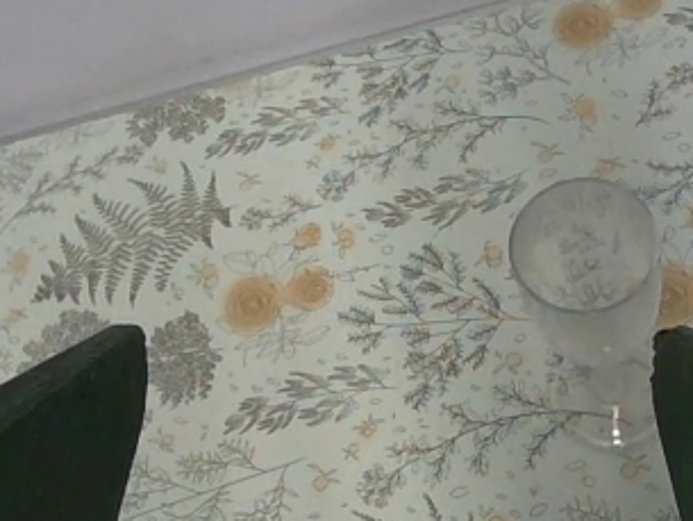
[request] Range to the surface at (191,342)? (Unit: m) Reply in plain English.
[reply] The surface at (191,342) is at a depth of 0.595 m.
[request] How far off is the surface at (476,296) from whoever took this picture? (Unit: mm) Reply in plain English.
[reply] The distance between the lens and the surface at (476,296) is 545 mm.
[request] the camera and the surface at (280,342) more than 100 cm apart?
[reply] No.
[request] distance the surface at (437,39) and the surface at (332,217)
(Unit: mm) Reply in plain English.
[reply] The distance from the surface at (437,39) to the surface at (332,217) is 151 mm.
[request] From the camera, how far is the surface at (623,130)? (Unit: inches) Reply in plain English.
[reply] The surface at (623,130) appears at a camera distance of 21.9 in.
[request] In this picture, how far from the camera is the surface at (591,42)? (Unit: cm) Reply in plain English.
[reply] The distance from the camera to the surface at (591,42) is 58.8 cm.
